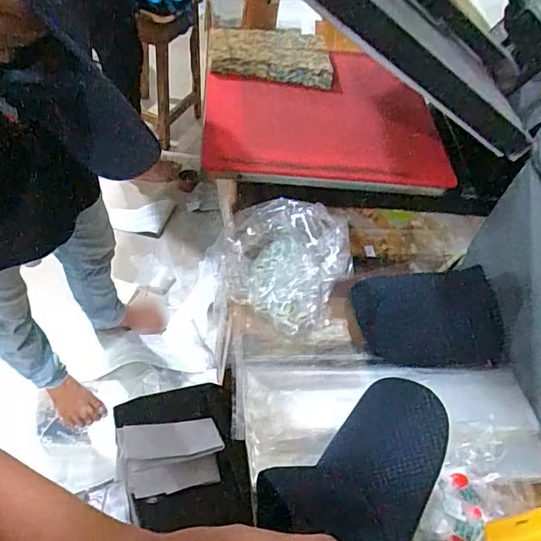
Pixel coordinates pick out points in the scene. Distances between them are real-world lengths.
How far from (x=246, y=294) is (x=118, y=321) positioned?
2.926 ft

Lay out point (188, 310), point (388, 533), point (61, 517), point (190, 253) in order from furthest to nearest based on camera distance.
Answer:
point (190, 253), point (188, 310), point (388, 533), point (61, 517)

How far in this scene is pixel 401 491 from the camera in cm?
41.5

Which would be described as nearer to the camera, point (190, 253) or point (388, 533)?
point (388, 533)

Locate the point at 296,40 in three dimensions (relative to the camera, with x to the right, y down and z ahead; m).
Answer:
(0.043, -0.395, 0.915)

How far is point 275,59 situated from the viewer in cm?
88.5

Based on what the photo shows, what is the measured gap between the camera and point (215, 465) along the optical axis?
2.570 ft

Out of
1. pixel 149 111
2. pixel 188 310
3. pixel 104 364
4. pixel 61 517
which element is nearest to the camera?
pixel 61 517

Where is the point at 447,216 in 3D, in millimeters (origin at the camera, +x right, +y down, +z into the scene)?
(296, -89, 902)

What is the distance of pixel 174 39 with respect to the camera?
1.811 metres

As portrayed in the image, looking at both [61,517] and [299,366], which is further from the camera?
[299,366]

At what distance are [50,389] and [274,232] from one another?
0.873m

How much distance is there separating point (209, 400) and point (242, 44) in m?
0.625

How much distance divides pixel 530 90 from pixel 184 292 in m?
1.076

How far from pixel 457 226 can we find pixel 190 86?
4.737 ft

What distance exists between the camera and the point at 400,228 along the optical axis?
0.852 meters

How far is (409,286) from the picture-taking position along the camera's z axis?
29.14 inches

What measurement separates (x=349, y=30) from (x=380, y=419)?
44.6cm

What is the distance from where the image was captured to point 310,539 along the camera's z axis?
348 mm

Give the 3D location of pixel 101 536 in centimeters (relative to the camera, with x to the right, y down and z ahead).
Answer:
(-11.9, 18.9, 33.8)

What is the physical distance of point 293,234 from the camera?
0.752 meters

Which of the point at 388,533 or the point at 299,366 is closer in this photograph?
the point at 388,533

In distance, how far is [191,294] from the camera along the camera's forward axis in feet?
5.219
